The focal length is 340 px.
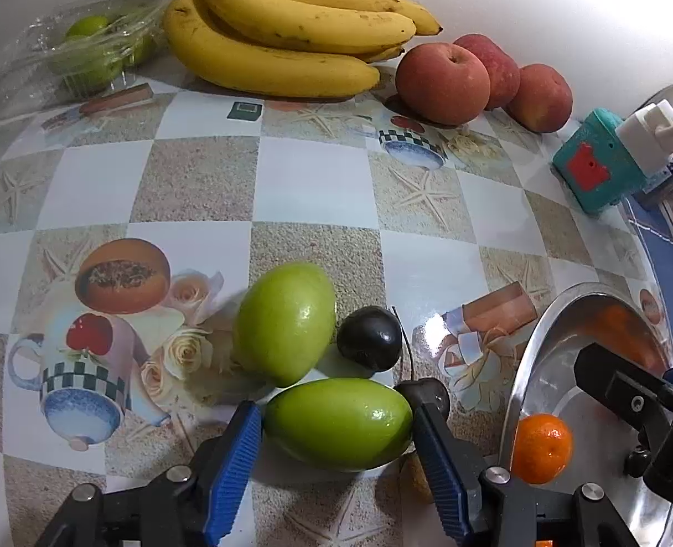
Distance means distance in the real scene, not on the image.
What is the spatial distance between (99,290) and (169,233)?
0.046m

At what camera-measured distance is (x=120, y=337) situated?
0.130 m

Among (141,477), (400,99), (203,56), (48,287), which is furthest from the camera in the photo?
(400,99)

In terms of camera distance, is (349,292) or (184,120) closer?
(349,292)

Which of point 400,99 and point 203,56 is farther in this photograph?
point 400,99

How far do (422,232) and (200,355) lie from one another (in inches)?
5.33

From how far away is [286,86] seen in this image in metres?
0.207

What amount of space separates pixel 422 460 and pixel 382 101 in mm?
251

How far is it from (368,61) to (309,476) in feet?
0.946

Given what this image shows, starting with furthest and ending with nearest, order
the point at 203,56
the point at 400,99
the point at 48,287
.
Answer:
the point at 400,99 → the point at 203,56 → the point at 48,287

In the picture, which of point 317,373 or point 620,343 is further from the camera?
point 620,343

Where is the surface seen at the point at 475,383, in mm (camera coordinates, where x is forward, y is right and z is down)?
(161, 73, 56)

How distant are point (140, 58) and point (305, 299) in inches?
10.00

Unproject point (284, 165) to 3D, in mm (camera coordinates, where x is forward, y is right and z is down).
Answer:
(189, -29, -63)

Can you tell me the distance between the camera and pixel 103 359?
4.88 inches

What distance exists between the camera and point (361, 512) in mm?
122

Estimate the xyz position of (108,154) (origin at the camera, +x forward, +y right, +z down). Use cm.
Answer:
(16.8, -13.9, -7.9)

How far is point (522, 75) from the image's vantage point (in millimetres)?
271

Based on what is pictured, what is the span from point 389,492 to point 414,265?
0.380ft

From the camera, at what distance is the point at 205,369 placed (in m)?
0.135

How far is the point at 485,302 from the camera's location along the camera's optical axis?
18.3 centimetres

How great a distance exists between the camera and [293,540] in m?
0.110

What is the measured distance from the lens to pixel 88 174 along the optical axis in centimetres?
16.0
